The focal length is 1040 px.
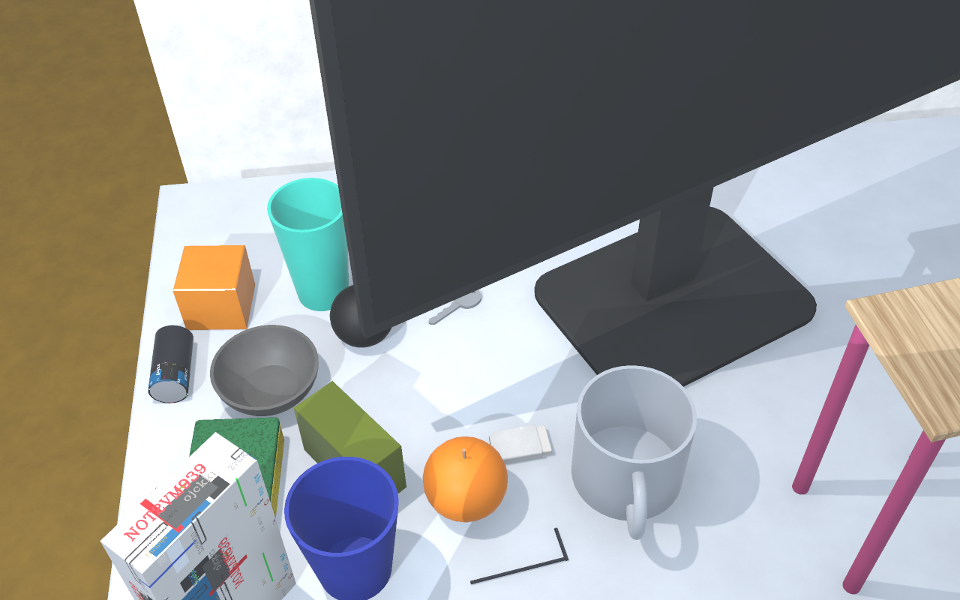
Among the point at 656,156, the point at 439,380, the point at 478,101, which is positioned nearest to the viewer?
the point at 478,101

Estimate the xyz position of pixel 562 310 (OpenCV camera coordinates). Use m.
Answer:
(0.075, 0.009, 0.951)

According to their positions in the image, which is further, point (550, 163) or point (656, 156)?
point (656, 156)

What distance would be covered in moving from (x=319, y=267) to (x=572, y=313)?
0.758 feet

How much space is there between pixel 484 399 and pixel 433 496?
131 mm

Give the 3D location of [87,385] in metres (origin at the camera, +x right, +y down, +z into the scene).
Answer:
(-0.775, 0.169, 2.062)

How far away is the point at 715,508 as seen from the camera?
32.46 inches

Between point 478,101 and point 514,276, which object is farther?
point 514,276

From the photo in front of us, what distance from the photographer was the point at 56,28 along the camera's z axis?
2885 mm

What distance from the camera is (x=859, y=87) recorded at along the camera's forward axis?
0.881 metres

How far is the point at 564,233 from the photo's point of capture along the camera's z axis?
2.641 feet

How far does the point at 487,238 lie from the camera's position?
76.1 cm

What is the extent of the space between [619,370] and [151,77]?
2.237m

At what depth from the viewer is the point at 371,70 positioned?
60.4 cm

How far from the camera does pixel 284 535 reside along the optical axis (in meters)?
0.814

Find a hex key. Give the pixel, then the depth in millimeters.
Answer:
[529,567], 790 millimeters

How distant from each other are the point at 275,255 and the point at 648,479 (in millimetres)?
441

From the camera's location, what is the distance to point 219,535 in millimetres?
661
